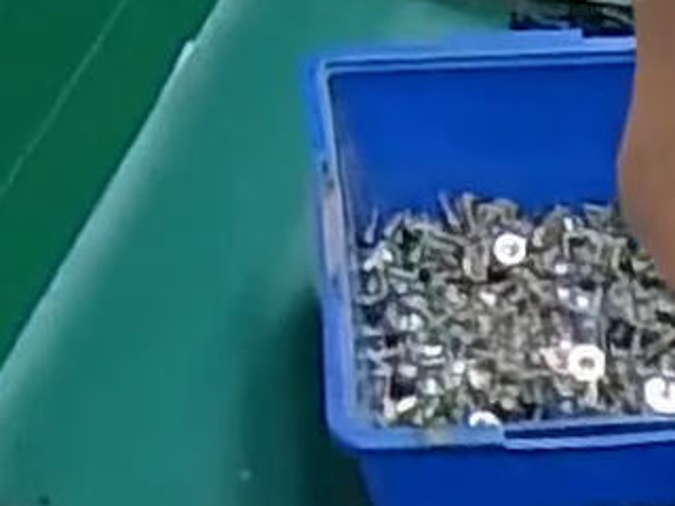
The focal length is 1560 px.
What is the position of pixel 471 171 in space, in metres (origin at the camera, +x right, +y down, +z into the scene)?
(0.034, -0.021, 0.393)

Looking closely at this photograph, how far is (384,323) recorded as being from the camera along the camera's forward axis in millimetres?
382

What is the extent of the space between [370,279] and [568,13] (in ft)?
0.409

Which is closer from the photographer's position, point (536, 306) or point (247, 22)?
point (536, 306)

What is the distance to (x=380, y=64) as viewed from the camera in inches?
14.47

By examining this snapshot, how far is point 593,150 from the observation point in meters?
0.387

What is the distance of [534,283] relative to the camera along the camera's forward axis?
1.258ft

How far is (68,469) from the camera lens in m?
0.365

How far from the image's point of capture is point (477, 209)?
1.293ft

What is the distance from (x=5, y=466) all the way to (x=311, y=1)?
0.172m

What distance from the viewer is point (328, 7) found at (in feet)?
1.516

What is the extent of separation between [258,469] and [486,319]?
0.064 m

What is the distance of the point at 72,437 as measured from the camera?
36.9cm

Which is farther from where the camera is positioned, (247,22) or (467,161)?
(247,22)

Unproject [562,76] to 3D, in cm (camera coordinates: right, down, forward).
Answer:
(5.4, -4.3, 37.3)

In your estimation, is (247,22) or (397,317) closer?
(397,317)

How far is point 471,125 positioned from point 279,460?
9.3 centimetres

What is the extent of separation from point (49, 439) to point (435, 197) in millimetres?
112

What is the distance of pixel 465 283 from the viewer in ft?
1.259

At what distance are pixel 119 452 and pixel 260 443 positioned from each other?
0.107ft

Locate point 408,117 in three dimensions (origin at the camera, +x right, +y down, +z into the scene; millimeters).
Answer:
(17, -33, 380)
